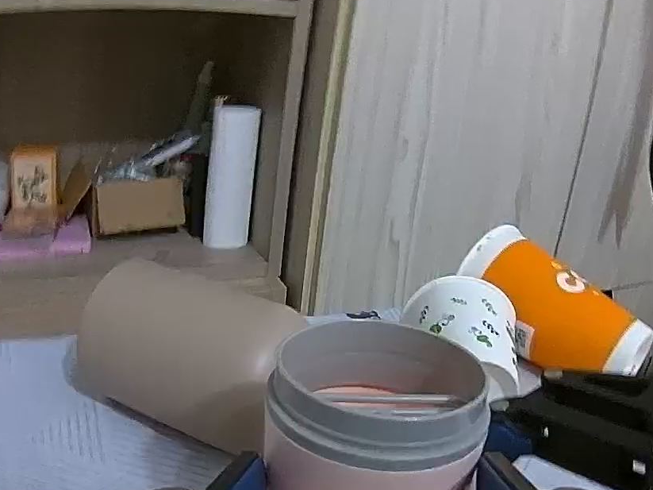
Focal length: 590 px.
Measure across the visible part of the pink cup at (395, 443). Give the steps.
True size: about 5.1 cm
Edges: (266, 422), (479, 458)
Apparent size = sqrt((479 - 266)^2 + (458 - 422)^2) = 216 px
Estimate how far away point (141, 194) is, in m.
0.707
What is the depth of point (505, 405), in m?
0.198
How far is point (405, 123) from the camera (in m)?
0.639
